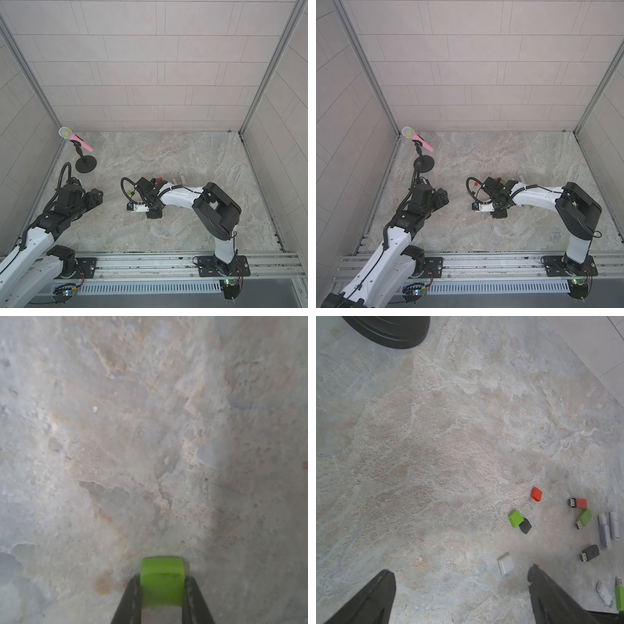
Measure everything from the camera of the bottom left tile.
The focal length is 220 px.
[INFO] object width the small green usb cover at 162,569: 1.8cm
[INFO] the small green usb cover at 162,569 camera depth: 8.8cm
